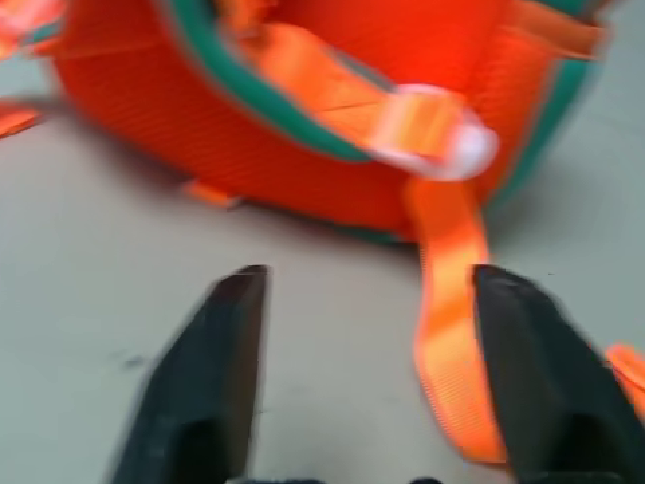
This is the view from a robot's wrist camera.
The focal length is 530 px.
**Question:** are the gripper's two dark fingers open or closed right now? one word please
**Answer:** open

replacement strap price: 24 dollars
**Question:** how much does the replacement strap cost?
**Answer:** the replacement strap costs 24 dollars.

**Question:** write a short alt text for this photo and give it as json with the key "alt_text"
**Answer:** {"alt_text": "a blurry close-up of an orange fabric item with green trim and straps on a pale grey surface, with two dark gripper fingers in front"}

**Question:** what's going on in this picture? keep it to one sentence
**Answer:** two dark gripper fingers are reaching toward an orange fabric item with green edging, which has a strap hanging down onto a plain grey surface.

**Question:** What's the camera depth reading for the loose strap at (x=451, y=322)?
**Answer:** About 19.4 cm

